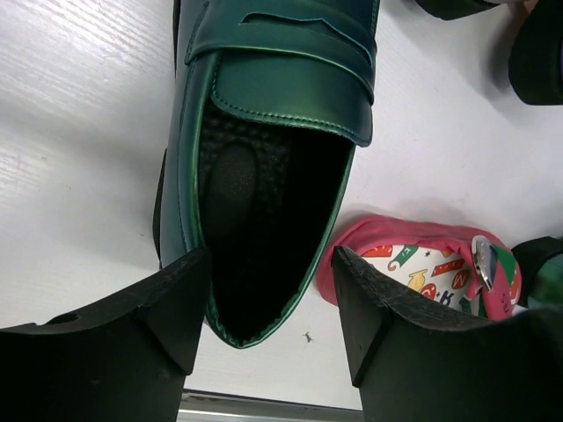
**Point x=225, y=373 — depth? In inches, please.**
11.5 in.

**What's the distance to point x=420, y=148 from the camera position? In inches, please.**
11.6 in.

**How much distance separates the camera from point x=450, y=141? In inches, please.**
12.0 in.

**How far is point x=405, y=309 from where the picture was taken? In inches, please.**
3.1 in.

